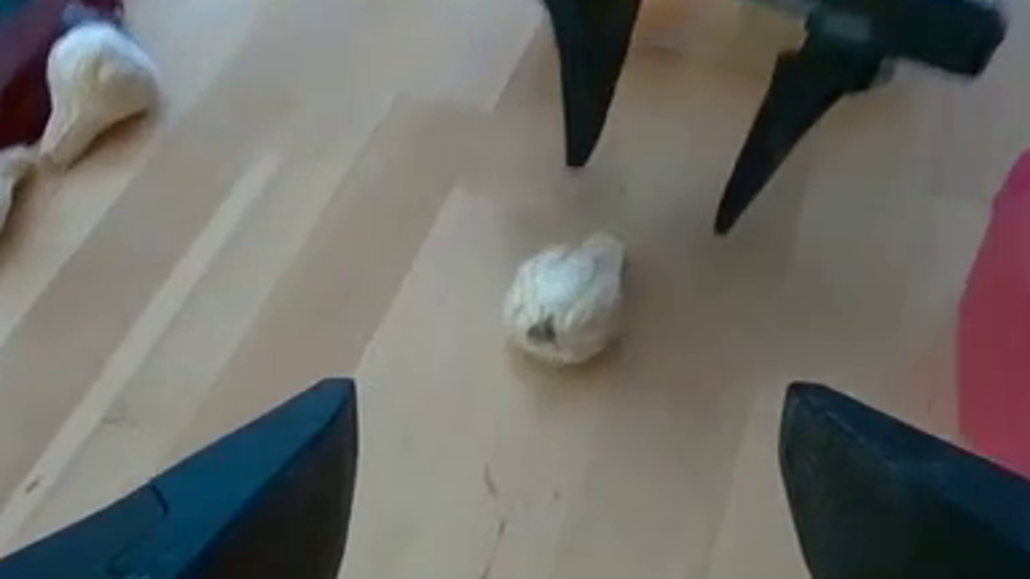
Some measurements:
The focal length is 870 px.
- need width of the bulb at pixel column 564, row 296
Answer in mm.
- 41 mm.
